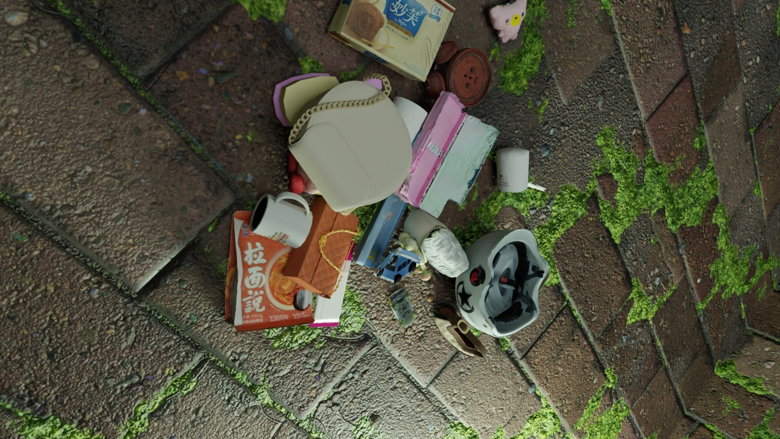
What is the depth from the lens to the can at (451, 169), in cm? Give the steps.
Edges: (466, 144), (438, 198)
True span parallel to the image plane ≈ 13.2 cm
Apparent span = √((466 - 438)² + (198 - 144)²) = 61 px
Focal length ≈ 560 px
Distance = focal length · true span / apparent span = 560 · 13.2 / 61 = 121.2 cm
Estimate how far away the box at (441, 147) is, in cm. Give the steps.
Edges: (455, 94), (402, 200)
True span parallel to the image plane ≈ 24.1 cm
Apparent span = √((455 - 402)² + (200 - 94)²) = 119 px
Distance = focal length · true span / apparent span = 560 · 24.1 / 119 = 113.4 cm
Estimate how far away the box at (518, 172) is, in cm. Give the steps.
Edges: (497, 187), (544, 187)
True span parallel to the image plane ≈ 11.6 cm
Apparent span = 544 - 497 = 47 px
Distance = focal length · true span / apparent span = 560 · 11.6 / 47 = 138.2 cm
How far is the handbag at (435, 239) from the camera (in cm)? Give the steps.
Edges: (411, 210), (461, 273)
True span parallel to the image plane ≈ 18.1 cm
Apparent span = √((461 - 411)² + (273 - 210)²) = 80 px
Distance = focal length · true span / apparent span = 560 · 18.1 / 80 = 126.7 cm
